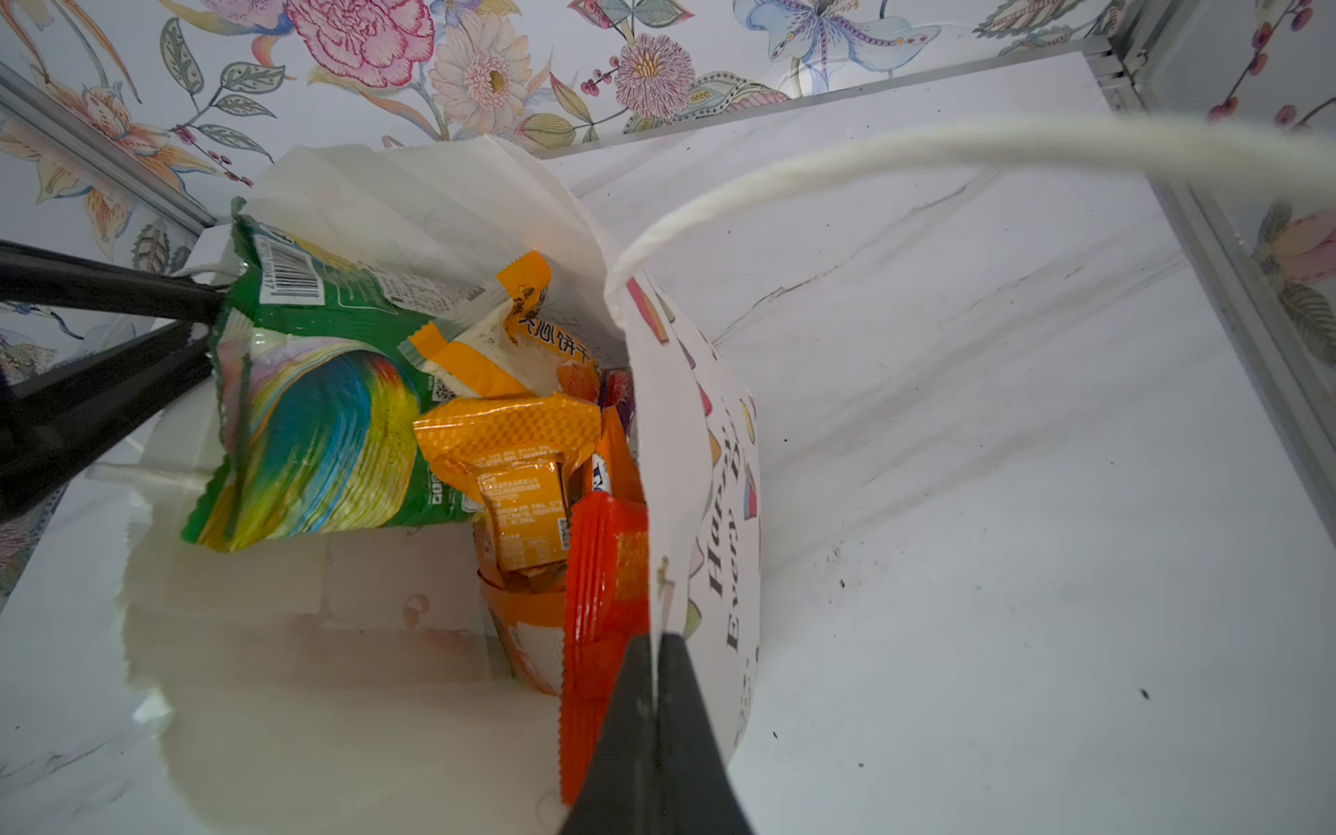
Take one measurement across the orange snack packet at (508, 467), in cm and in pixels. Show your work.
Physical size ≈ 6.8 cm
Endpoints: (506, 400), (512, 571)
Size in the image = √((512 − 506)² + (571 − 400)²) = 171 px
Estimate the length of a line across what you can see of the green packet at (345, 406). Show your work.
Physical size ≈ 10.0 cm
Endpoints: (327, 531), (366, 266)
Size in the image = √((366 − 327)² + (531 − 266)²) = 268 px
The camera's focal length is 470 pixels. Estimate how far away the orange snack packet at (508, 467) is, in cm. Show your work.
Depth = focal length × physical size ÷ size in the image = 470 × 6.8 ÷ 171 = 18.7 cm
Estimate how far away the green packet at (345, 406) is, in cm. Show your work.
Depth = focal length × physical size ÷ size in the image = 470 × 10.0 ÷ 268 = 17.5 cm
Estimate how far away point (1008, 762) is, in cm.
25.9
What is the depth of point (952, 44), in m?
0.482
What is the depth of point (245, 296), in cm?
15.8
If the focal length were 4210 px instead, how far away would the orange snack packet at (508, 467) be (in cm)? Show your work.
Depth = focal length × physical size ÷ size in the image = 4210 × 6.8 ÷ 171 = 167.4 cm
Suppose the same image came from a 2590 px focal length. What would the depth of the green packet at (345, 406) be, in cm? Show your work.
Depth = focal length × physical size ÷ size in the image = 2590 × 10.0 ÷ 268 = 96.6 cm
